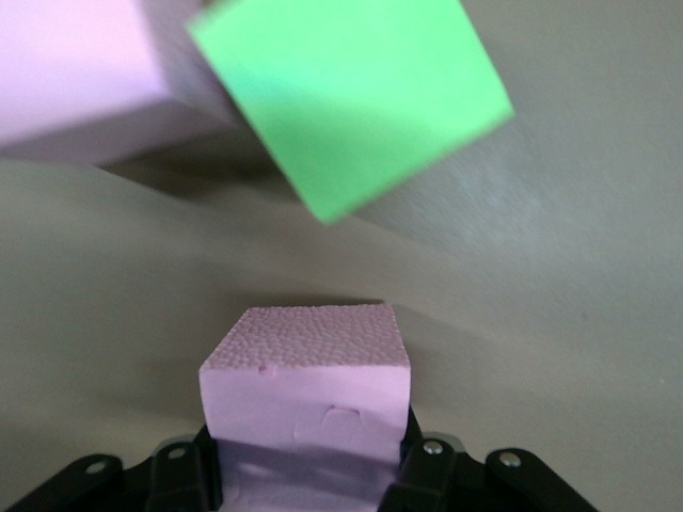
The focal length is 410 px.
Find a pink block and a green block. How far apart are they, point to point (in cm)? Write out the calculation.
Pink block: pixel (304, 386), depth ≈ 11.7 cm
Green block: pixel (359, 91), depth ≈ 10.5 cm
Gap in the image plane ≈ 8.0 cm
Depth gap = 11.7 − 10.5 = 1.2 cm
Total distance = √(gap in the image plane² + depth gap²) = √(8.0² + 1.2²) = 8.1 cm
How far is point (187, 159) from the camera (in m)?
0.17
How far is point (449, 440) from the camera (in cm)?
18.9
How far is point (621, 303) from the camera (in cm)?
17.7
